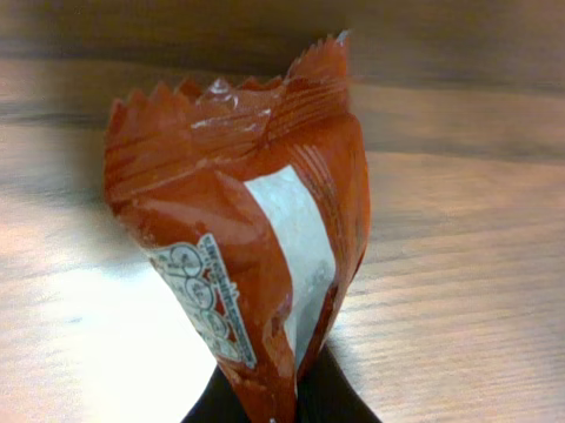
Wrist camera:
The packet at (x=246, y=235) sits 59 millimeters from the camera.
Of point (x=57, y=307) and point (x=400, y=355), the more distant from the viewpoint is point (x=400, y=355).
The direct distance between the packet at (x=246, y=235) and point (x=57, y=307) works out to 60 millimeters.
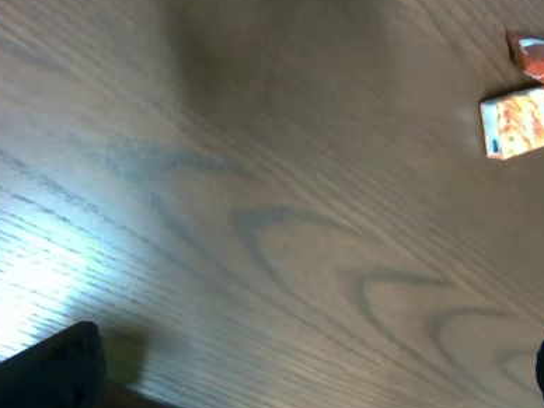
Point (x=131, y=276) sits 341 millimeters from the camera.
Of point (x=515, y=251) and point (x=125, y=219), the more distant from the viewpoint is point (x=515, y=251).
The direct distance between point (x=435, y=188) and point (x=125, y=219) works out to 261 millimeters.
